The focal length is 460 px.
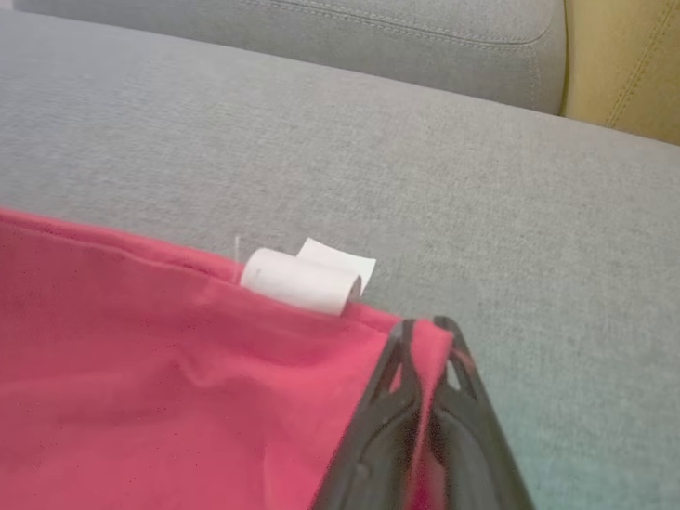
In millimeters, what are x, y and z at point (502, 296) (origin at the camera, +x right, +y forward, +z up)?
(63, 171, -16)

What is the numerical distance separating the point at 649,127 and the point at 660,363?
28.4 centimetres

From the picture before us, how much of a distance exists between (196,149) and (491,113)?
0.16 meters

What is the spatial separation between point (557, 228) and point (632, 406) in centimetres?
8.6

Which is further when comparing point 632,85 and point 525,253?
point 632,85

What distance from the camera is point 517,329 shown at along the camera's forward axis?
0.16 m

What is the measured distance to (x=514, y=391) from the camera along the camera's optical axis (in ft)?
0.48

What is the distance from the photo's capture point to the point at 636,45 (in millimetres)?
335

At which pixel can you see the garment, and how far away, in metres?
(56, 371), 0.145 metres

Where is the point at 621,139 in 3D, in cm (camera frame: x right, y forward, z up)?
(17.2, 26.3, 7.2)

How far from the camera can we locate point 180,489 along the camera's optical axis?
0.414ft

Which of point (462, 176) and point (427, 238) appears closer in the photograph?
point (427, 238)

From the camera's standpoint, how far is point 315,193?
0.679ft

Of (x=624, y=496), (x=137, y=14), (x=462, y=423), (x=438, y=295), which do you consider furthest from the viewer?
(x=137, y=14)

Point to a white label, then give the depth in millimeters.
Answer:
(304, 279), 122 millimeters

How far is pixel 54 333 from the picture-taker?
0.479 ft

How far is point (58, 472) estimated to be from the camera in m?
0.13

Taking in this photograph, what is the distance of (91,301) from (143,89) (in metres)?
0.16

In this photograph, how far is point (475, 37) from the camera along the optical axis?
413mm
